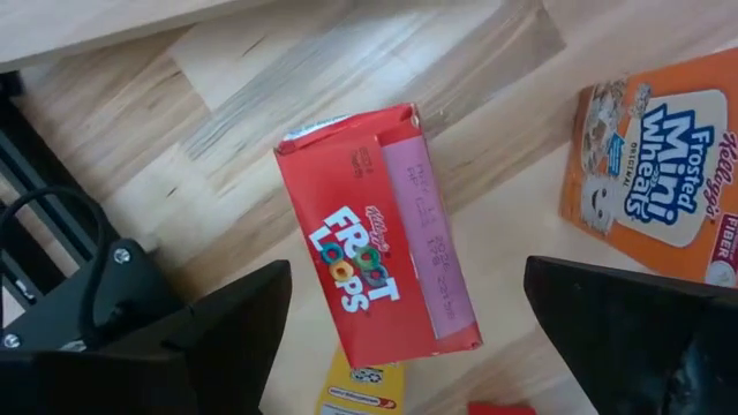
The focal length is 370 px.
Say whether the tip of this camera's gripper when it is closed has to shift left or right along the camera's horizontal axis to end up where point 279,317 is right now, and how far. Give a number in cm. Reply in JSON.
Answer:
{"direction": "left", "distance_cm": 3.5}

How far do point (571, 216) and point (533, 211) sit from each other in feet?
0.068

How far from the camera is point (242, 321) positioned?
0.079m

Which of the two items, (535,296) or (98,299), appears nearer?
(535,296)

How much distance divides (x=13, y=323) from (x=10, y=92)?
141 millimetres

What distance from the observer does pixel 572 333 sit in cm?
8.6

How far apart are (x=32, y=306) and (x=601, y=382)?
11.97 inches

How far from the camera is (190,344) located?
63mm

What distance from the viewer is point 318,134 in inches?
3.61

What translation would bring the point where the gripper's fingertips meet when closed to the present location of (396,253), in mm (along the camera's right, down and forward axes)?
(-4, -8, -12)

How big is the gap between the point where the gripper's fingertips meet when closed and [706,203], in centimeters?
9.7

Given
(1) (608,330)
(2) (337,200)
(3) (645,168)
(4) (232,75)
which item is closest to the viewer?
(1) (608,330)

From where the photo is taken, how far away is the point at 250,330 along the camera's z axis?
0.083 metres

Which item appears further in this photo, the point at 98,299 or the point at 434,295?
the point at 98,299

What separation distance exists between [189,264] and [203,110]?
3.96 inches

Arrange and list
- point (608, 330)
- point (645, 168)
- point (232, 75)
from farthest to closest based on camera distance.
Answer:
point (232, 75) > point (645, 168) > point (608, 330)

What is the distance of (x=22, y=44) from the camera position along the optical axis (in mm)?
178

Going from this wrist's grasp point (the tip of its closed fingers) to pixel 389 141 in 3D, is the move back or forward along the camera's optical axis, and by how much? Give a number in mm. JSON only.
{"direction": "back", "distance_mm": 19}

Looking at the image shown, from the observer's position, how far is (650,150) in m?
0.142

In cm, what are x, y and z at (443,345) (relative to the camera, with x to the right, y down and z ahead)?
(2.0, 3.7, 10.3)

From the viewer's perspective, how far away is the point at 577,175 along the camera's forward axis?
20.0 cm

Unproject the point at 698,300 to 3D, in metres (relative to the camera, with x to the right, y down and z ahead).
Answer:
(0.055, 0.015, 0.063)

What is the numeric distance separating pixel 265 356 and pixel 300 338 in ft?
0.552

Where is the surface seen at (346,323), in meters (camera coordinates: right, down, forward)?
(-0.007, 0.031, 0.104)

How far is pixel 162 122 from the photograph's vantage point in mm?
227

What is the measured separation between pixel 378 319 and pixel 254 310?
0.035 meters

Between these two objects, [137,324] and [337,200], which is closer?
[337,200]
